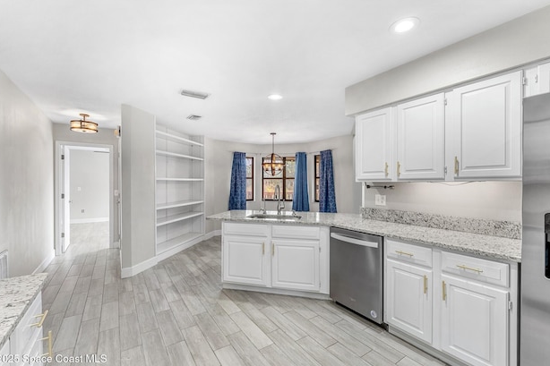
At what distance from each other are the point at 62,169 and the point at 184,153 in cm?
221

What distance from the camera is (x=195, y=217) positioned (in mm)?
5769

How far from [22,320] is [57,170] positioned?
451 cm

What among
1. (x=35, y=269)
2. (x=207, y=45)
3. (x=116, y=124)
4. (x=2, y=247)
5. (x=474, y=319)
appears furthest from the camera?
(x=116, y=124)

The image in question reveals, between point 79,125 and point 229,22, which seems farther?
point 79,125

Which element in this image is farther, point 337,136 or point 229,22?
point 337,136

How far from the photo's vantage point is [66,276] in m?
3.56

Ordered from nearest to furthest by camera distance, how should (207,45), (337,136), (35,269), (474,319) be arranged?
(474,319), (207,45), (35,269), (337,136)

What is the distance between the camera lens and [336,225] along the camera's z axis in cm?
264

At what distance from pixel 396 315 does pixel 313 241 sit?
104 cm

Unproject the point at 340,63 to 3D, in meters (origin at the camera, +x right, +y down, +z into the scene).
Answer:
(0.62, -1.13, 2.31)

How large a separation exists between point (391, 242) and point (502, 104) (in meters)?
1.33

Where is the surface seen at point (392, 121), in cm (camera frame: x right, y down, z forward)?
(118, -62, 247)

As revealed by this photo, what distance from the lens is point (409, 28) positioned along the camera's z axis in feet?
5.86

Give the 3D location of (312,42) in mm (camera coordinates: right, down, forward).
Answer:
(296, -1124, 1966)

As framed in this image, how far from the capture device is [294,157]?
6.99m

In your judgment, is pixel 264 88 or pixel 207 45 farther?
pixel 264 88

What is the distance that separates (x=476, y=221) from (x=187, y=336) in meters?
2.74

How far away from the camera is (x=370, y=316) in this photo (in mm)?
2343

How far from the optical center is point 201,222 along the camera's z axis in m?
5.75

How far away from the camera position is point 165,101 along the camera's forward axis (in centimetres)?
335

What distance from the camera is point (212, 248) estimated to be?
5089mm

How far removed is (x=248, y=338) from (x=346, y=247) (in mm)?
1266
